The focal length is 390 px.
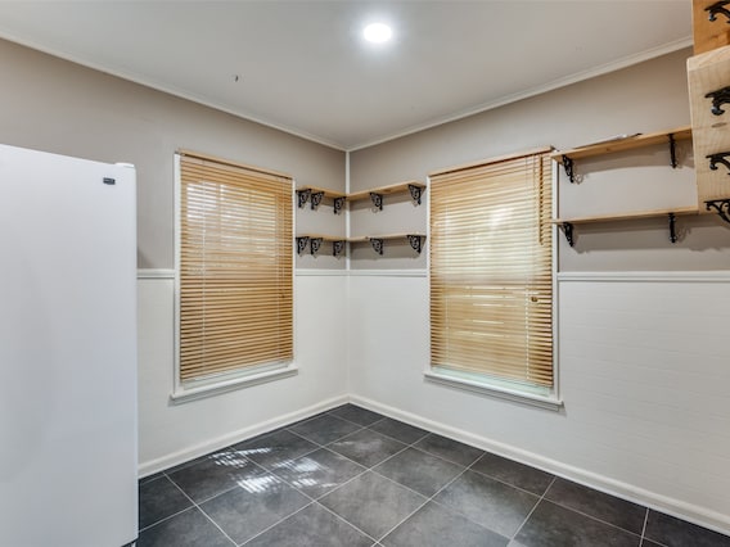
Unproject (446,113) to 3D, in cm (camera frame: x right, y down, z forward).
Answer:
(63, -123, 302)

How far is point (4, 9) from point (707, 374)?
12.8 feet

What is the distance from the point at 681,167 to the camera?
211 cm

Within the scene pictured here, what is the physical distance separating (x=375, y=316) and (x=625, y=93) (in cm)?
240

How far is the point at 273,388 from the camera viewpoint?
322cm

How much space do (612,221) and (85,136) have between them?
10.2ft

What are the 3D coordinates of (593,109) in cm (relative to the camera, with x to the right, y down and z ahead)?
(140, -100, 241)

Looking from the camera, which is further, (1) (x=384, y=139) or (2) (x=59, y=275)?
(1) (x=384, y=139)

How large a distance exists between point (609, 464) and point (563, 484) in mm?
296

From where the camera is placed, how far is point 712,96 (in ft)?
2.71

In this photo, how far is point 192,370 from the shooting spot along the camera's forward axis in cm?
270

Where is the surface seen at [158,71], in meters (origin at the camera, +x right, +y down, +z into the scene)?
(-1.26, -1.24, 2.37)

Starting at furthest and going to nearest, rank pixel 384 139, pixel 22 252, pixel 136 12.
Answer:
1. pixel 384 139
2. pixel 136 12
3. pixel 22 252

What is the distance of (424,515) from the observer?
6.93 ft

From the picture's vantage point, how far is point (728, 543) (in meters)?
1.91

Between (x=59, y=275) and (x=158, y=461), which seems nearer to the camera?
(x=59, y=275)

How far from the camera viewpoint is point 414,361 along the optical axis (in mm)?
3303

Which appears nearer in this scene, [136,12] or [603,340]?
[136,12]

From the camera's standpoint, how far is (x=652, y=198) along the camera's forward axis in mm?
2199

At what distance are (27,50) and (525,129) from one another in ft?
9.78

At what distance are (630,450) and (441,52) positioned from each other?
8.22 ft

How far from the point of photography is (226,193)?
2904 millimetres

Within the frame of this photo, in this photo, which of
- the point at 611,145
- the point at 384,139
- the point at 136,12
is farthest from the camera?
the point at 384,139
